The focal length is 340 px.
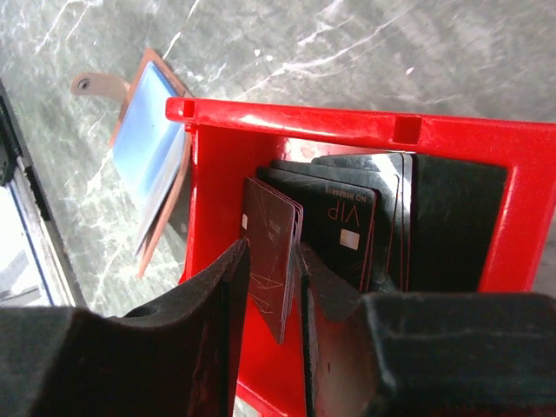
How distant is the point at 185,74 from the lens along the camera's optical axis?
0.25 meters

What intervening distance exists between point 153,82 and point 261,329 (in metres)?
0.20

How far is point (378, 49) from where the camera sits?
0.17 m

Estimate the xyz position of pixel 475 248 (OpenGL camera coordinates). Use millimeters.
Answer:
(68, -15, -121)

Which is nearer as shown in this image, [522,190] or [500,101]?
[522,190]

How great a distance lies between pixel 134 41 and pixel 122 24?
2.5 centimetres

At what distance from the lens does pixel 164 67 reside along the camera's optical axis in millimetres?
266

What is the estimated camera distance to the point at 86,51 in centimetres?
33.9

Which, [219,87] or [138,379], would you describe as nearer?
[138,379]

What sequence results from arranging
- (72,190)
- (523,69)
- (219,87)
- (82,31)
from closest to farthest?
1. (523,69)
2. (219,87)
3. (82,31)
4. (72,190)

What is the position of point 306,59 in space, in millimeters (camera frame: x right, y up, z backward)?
(12, 83, -193)

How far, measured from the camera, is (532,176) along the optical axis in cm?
7.5

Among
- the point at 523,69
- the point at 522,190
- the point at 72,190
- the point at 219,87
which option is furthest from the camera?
the point at 72,190

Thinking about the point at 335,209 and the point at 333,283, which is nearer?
the point at 333,283

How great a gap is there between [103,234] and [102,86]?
15.4cm

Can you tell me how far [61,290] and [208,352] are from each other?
473 millimetres

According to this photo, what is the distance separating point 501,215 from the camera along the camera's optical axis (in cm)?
8.0

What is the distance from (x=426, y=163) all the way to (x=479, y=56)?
2.27 inches

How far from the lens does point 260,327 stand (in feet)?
0.59

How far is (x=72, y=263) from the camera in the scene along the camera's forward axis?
41.6 centimetres

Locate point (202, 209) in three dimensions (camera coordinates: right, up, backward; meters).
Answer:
(-0.046, -0.002, -0.193)

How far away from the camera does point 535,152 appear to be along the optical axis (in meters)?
0.07

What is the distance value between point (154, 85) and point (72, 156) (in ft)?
0.63
